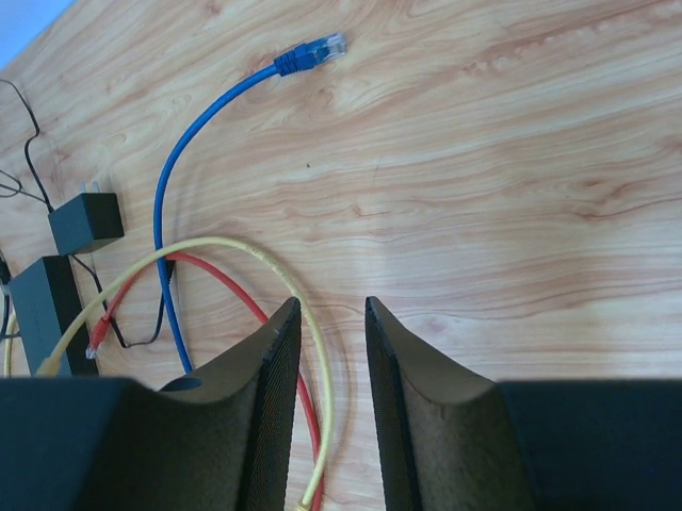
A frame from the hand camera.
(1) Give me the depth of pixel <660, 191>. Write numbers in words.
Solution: seven inches
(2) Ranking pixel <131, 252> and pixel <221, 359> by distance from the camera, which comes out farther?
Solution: pixel <131, 252>
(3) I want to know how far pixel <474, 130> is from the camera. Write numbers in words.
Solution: eight inches
